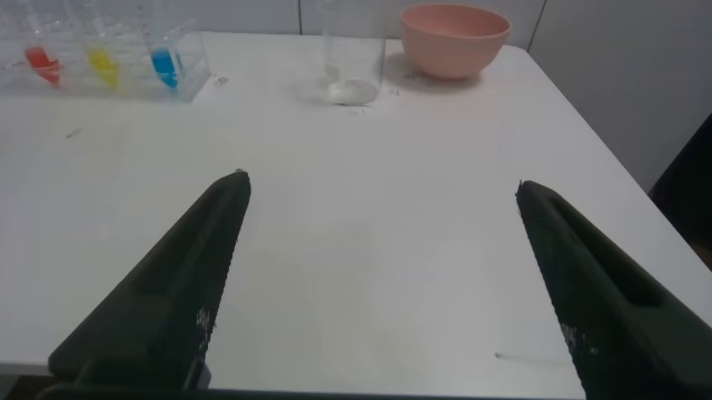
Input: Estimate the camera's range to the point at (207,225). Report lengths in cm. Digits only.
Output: 9.3
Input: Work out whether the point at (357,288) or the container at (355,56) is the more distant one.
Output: container at (355,56)
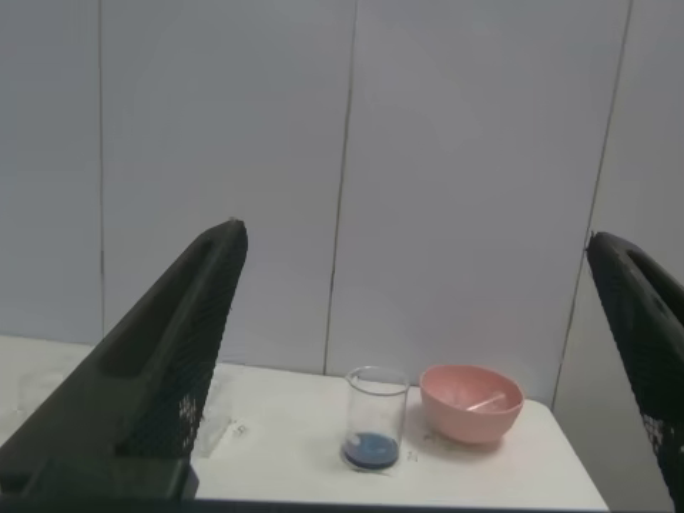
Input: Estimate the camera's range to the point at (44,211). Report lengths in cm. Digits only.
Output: 82.7
